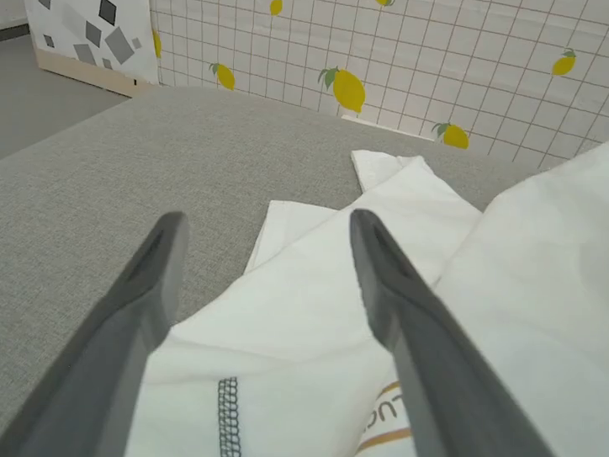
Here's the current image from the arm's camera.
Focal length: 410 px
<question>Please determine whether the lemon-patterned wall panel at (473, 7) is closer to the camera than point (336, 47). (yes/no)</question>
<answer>yes</answer>
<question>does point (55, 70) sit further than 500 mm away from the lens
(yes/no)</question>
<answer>yes</answer>
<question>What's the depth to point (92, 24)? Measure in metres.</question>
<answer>I'd estimate 1.094 m.</answer>
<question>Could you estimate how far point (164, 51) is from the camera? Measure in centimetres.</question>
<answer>Approximately 106.6 cm.</answer>
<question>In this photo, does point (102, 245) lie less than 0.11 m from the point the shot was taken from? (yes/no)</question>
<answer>no</answer>
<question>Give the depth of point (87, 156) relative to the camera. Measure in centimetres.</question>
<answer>Close to 34.0 cm.</answer>
